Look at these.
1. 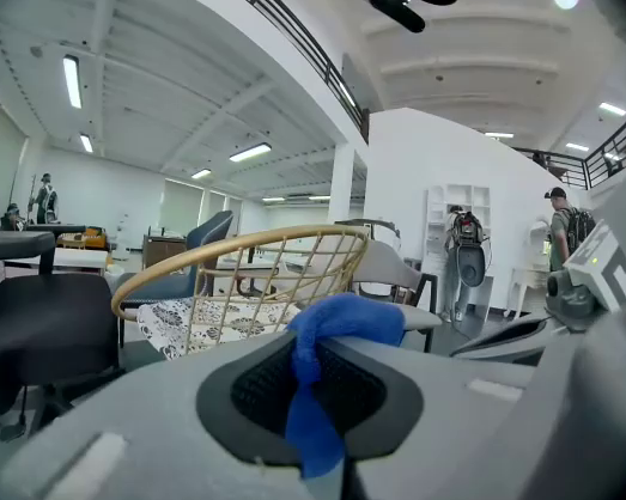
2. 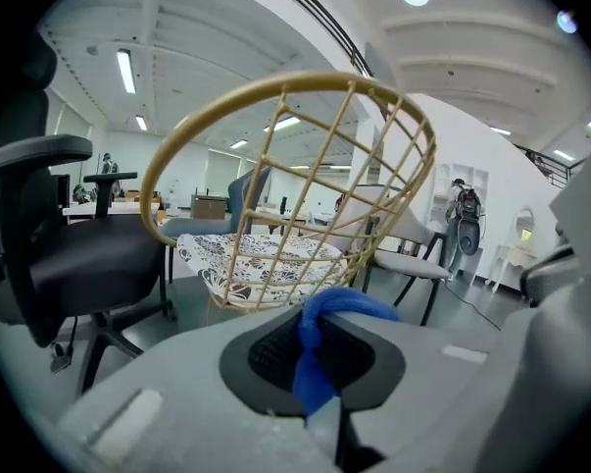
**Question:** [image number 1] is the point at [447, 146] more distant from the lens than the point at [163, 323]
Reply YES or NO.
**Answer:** YES

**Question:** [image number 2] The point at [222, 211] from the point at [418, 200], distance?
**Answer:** 4.30 m

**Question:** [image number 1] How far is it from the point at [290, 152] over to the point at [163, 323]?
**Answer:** 3.96 m

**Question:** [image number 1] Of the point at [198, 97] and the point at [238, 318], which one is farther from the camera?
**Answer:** the point at [198, 97]

